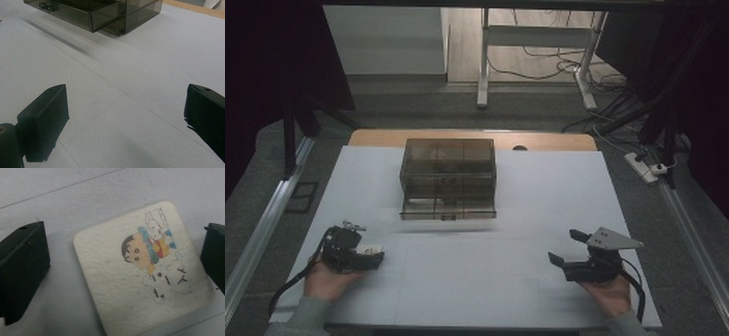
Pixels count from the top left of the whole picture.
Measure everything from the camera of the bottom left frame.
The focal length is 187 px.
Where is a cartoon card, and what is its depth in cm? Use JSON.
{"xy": [142, 270], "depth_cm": 9.4}
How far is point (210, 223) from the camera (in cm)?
8.4
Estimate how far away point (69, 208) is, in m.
0.100
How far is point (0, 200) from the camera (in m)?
0.099
